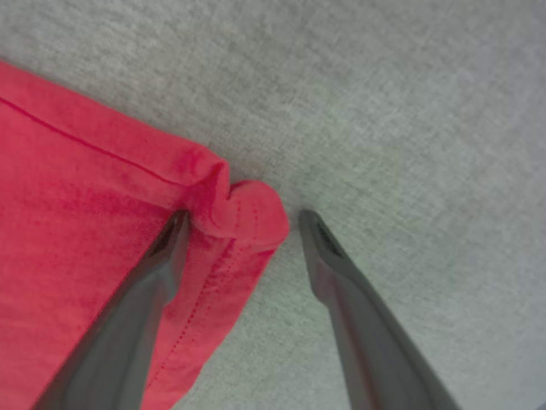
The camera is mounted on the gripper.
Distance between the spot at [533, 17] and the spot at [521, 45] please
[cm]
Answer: 0.7 cm
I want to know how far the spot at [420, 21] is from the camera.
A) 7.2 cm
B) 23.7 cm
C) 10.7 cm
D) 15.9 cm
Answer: A
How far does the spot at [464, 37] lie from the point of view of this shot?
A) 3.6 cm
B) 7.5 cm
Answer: B
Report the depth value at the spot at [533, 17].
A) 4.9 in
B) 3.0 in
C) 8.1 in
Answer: B
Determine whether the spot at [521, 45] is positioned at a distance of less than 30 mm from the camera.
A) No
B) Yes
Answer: A
